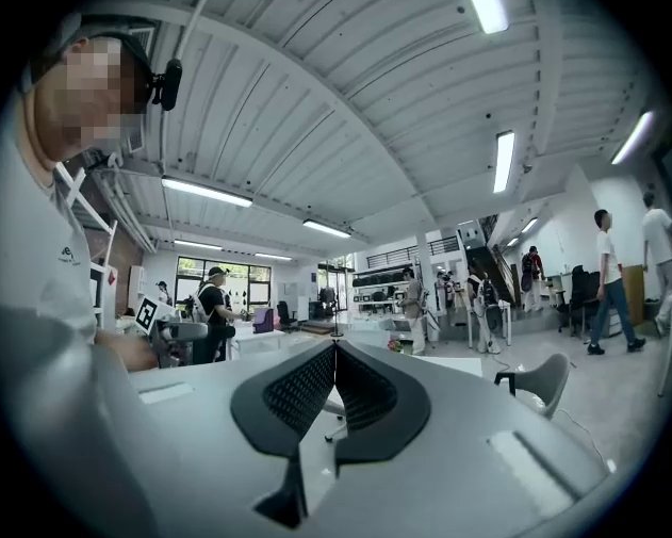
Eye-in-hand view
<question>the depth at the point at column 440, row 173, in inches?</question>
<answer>~78.9 in</answer>
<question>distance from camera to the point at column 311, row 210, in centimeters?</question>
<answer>~307.4 cm</answer>
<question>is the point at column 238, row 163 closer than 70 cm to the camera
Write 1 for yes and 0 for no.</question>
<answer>0</answer>
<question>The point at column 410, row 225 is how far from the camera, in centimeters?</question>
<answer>~395.1 cm</answer>
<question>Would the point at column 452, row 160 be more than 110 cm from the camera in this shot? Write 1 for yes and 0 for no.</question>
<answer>1</answer>
